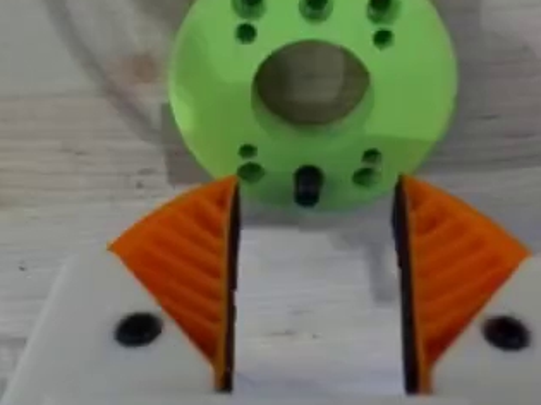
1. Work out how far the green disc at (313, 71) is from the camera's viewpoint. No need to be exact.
approximately 21 cm
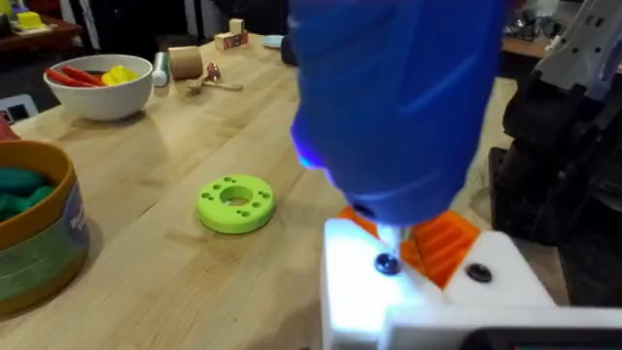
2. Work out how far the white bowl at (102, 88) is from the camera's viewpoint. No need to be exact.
approximately 50 cm
